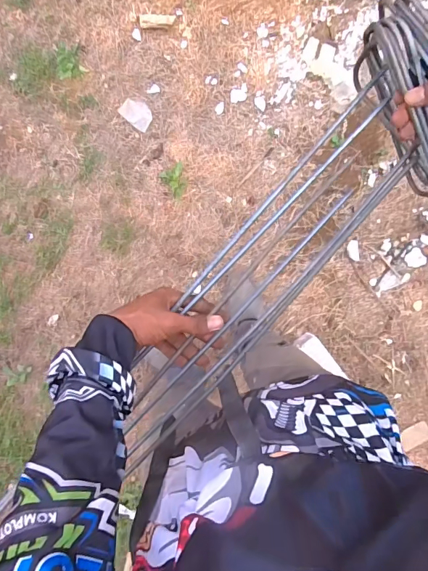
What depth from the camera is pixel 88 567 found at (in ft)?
0.963

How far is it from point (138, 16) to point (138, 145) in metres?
0.329

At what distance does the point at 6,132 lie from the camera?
1.160 metres

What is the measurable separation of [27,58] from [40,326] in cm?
77.5

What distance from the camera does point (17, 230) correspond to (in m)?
1.210

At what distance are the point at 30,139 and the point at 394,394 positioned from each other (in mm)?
1335

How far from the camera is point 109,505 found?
319 millimetres

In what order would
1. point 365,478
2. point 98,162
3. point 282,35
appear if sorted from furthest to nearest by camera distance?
point 98,162 > point 282,35 > point 365,478

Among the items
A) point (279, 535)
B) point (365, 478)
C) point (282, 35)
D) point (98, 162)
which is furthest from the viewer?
point (98, 162)

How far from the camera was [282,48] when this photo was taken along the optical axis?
1083mm

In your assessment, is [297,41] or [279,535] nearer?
[279,535]

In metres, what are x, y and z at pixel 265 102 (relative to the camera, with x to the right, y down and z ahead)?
(0.142, -0.503, 1.115)

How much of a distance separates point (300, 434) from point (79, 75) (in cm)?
112.3

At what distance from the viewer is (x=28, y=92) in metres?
1.128

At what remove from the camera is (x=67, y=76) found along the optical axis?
1.062 meters

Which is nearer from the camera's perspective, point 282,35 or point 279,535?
point 279,535

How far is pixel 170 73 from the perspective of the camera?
3.702ft

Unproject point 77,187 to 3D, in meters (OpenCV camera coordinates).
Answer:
(-0.401, -0.289, 1.195)

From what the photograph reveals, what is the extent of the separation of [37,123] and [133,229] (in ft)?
1.302

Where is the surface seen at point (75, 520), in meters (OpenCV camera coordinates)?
(-0.099, 0.168, 0.291)

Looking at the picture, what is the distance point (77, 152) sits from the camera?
1.175m

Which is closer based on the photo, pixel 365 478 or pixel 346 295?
pixel 365 478

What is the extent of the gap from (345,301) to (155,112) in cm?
79.8
